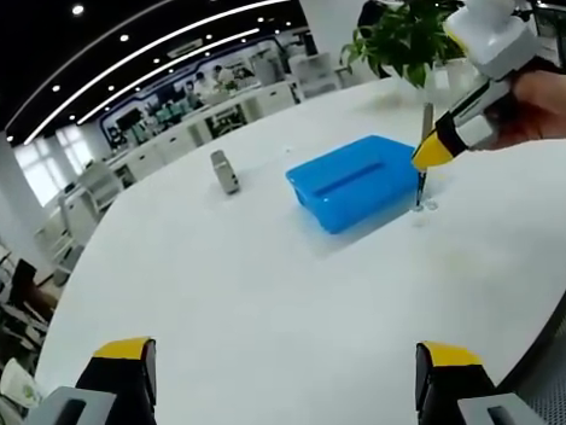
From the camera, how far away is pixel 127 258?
0.452 meters

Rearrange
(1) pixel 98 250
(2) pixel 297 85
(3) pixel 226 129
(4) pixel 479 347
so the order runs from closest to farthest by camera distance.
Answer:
(4) pixel 479 347 → (1) pixel 98 250 → (2) pixel 297 85 → (3) pixel 226 129

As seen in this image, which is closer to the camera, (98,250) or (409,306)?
(409,306)

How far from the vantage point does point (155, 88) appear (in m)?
4.379

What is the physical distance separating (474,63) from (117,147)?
607.1 centimetres

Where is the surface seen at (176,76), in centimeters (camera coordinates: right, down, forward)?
(-220.0, -281.3, 439.7)

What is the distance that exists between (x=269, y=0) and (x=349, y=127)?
4810 mm

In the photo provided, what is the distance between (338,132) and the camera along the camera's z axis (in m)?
0.614

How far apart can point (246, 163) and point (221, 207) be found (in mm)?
192

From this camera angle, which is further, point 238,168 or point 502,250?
point 238,168

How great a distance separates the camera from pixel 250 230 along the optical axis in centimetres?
38.2

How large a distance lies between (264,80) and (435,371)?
11.833ft

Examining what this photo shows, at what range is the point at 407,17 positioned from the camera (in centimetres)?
48.2

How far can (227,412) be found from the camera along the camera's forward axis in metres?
0.164

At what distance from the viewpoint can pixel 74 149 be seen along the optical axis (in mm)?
4170

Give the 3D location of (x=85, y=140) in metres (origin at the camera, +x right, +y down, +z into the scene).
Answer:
(-4.469, -1.652, 4.300)

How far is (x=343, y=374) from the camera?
0.548ft

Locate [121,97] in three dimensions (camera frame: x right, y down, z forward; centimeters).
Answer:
(-348.9, -250.3, 427.1)

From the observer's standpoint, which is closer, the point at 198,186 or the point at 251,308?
the point at 251,308

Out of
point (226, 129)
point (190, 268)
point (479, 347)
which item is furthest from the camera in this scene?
point (226, 129)

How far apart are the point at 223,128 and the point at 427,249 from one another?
5.084 metres

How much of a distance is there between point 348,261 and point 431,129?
16.5 cm

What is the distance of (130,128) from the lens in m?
4.615
